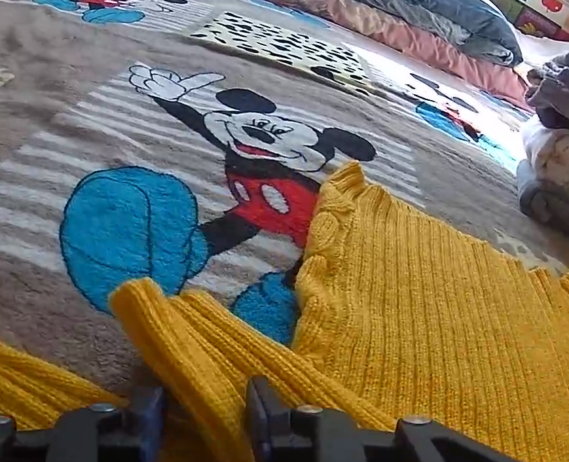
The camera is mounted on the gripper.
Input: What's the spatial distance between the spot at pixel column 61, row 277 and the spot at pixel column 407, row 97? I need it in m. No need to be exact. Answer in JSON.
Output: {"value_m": 0.61}
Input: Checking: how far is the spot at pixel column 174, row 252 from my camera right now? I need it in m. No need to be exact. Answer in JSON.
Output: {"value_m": 0.24}
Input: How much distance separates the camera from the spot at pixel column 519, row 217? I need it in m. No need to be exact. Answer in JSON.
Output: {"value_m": 0.48}
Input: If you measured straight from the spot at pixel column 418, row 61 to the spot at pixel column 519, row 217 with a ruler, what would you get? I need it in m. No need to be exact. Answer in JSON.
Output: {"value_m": 0.77}
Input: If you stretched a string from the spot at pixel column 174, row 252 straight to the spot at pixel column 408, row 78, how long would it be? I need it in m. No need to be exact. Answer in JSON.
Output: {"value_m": 0.76}
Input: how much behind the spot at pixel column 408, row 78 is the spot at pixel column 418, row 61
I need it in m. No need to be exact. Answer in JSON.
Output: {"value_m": 0.26}
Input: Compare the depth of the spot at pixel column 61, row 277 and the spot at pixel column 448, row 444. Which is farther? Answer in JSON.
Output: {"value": "spot at pixel column 61, row 277"}
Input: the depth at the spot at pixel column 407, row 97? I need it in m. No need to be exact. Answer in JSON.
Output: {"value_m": 0.70}
